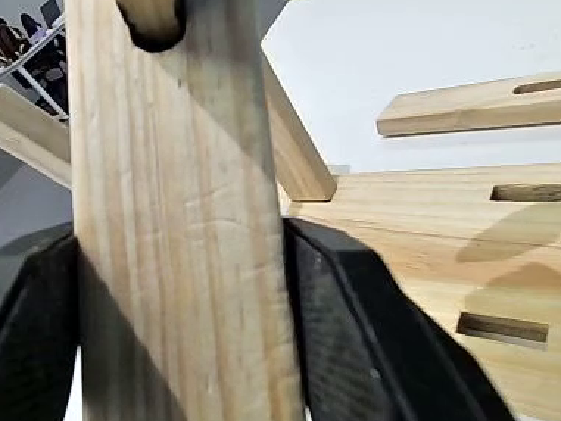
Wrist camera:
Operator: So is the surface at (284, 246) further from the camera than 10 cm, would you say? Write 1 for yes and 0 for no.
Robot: 0
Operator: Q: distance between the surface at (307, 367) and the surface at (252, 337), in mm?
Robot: 11 mm
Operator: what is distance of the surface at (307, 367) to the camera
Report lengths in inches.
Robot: 3.2 in
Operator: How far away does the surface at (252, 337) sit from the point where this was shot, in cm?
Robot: 8.0 cm
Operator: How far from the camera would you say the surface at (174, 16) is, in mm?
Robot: 85 mm
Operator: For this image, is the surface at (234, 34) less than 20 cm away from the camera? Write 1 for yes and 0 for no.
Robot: 1
